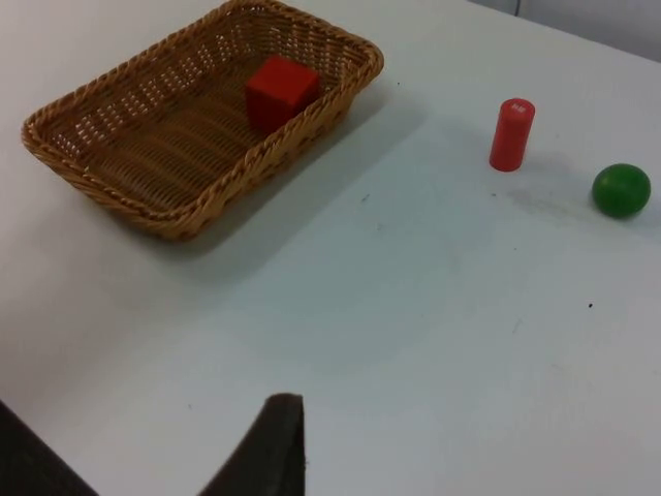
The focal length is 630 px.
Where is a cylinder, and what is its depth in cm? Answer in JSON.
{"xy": [511, 135], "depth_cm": 54.6}
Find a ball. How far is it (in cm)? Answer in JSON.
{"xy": [620, 190], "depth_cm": 51.3}
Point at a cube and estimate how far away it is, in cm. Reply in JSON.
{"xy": [281, 90], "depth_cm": 55.7}
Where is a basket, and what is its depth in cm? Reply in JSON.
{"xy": [115, 103], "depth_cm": 58.3}
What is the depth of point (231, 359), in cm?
45.5
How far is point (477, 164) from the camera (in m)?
0.585
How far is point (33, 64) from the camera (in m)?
0.711
